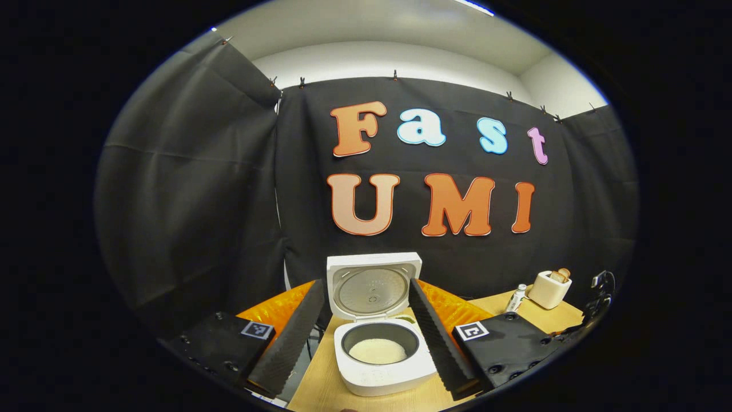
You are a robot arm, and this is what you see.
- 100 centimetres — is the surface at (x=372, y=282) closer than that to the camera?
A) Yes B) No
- A
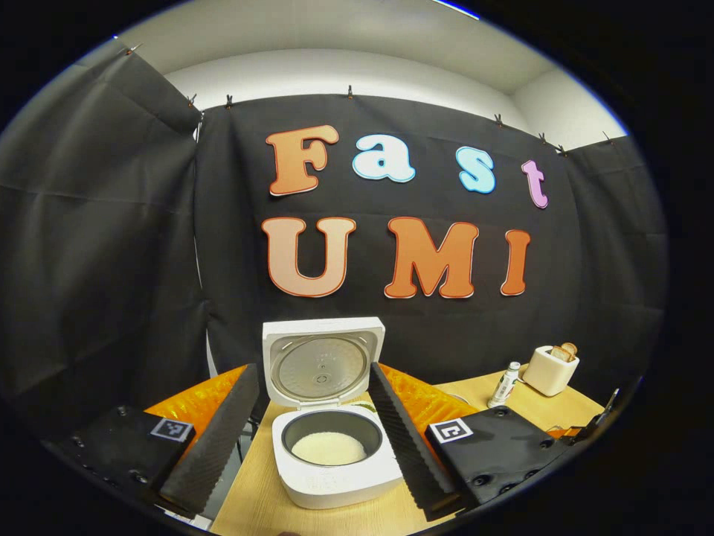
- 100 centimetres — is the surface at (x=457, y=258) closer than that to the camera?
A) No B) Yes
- B
